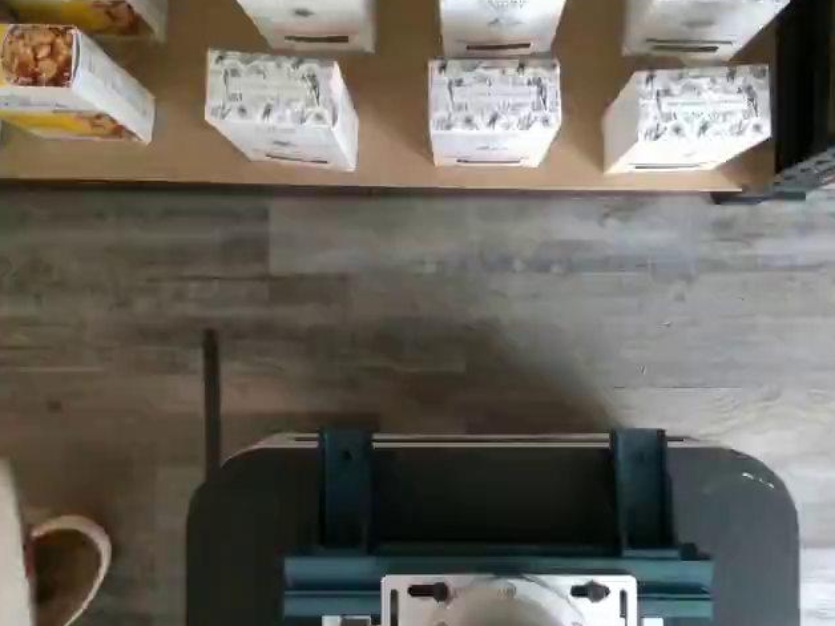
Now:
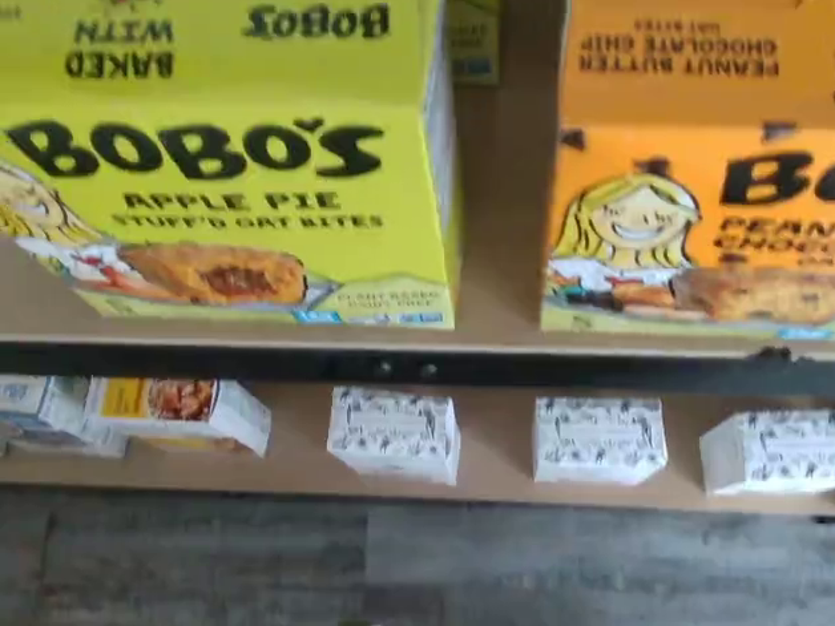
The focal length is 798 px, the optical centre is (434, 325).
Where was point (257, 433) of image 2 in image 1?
[137, 116]
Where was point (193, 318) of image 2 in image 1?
out of view
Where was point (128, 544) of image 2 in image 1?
[19, 240]
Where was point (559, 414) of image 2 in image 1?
[452, 76]
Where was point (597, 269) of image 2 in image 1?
out of view
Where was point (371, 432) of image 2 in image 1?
[251, 99]
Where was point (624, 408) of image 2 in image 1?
[520, 68]
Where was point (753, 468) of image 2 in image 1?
[646, 128]
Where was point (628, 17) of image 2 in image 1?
out of view
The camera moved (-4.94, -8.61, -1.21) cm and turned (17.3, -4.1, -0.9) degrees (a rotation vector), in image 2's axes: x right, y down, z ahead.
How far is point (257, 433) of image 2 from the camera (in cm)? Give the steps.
Match in image 1: (137, 116)
Lens distortion: small
Corrected for the turn = (137, 116) rotated by (-17.3, 4.1, 0.9) degrees = (210, 360)
Shift in y = 360 − 433 = -73 px
Pixels from centre = 360 − 325 = 35 px
Depth = (focal length × move down − pixels from centre × move ahead) ÷ shift = (798 × (-8.61) − 35 × (-1.21)) ÷ (-73) = (-6870.78 − (-42.35)) ÷ (-73) = -6828.43 ÷ (-73) = 93.5 cm
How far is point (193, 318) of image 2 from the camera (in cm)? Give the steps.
Match in image 1: out of view, so can't triangulate
Depth by eye ≈ 34.5 cm
